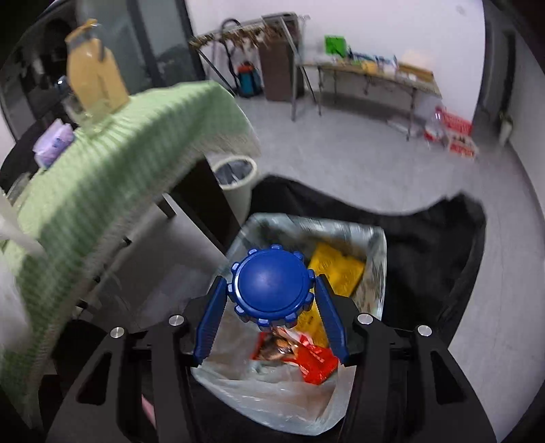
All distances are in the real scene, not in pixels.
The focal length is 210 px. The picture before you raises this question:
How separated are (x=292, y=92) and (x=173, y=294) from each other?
198.3cm

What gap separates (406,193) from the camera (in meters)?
0.99

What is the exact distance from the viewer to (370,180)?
1090mm

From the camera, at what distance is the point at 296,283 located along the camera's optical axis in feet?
0.36

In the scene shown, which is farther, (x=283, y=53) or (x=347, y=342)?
(x=283, y=53)

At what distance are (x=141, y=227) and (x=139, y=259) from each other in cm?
23.7

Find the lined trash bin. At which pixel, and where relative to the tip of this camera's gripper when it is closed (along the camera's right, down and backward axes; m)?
(375, 238), offset (0.132, -0.021, -0.117)

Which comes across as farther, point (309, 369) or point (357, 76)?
point (357, 76)

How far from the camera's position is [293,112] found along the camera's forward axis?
162.5 centimetres

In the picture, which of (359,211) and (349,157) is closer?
(359,211)

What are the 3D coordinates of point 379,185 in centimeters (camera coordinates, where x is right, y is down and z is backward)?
(60.9, -23.1, -105.7)

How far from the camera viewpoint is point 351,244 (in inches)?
10.50

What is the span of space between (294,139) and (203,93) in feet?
4.27

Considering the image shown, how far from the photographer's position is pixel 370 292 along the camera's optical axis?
0.746ft

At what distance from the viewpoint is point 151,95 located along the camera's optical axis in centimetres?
31.8

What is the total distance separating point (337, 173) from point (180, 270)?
99.5 centimetres

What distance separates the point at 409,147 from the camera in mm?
1230

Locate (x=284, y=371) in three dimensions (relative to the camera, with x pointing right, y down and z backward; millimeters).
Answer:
(17, 183, -220)
